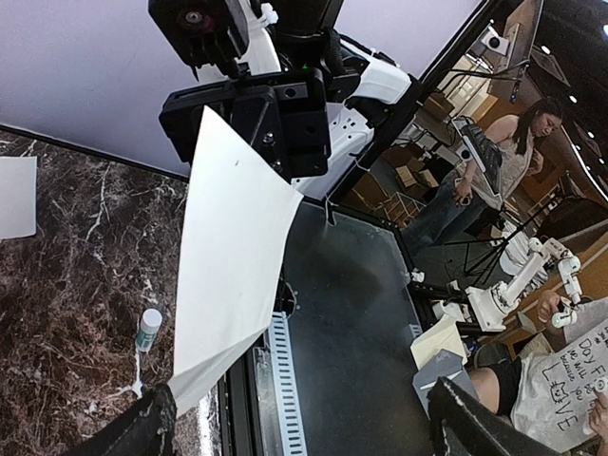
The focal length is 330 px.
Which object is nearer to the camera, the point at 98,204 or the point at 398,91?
the point at 398,91

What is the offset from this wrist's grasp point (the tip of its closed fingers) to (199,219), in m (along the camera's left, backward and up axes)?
(0.036, -0.017, 0.057)

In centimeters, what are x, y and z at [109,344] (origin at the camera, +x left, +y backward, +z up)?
(24.7, -36.6, -15.2)

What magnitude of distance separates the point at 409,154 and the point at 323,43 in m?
3.598

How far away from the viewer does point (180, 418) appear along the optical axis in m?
0.351

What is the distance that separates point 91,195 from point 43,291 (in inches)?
8.02

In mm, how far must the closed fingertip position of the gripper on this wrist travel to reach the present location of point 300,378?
430

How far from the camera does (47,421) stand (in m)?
0.256

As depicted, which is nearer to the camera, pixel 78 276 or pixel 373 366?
pixel 78 276

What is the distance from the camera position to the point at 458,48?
53.9cm

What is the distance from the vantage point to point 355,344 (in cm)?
58.8

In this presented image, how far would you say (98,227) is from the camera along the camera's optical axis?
1.524 feet

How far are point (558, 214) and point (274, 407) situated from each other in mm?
2806

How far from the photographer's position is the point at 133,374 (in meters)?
0.357

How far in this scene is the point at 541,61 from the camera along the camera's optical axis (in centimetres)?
353.7

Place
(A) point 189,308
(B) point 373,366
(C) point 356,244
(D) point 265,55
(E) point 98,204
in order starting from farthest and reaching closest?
1. (C) point 356,244
2. (B) point 373,366
3. (E) point 98,204
4. (D) point 265,55
5. (A) point 189,308

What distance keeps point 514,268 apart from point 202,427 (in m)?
4.043

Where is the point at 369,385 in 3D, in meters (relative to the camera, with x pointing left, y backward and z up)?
(-0.133, -0.538, -0.283)

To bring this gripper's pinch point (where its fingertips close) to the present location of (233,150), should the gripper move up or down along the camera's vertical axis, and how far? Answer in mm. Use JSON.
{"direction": "up", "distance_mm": 86}

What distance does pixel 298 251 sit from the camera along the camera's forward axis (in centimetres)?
67.8

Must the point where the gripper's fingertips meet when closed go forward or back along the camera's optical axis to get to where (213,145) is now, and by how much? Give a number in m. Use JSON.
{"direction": "forward", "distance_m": 0.022}

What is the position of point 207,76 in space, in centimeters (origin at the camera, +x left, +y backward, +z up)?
(5.5, -18.4, 9.6)

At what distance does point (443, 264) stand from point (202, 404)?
9.211 feet

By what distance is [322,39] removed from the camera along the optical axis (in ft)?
0.768

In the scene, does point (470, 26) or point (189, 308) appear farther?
point (470, 26)

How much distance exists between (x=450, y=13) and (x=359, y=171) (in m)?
0.419

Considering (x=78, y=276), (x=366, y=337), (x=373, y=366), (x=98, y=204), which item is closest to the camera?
(x=78, y=276)
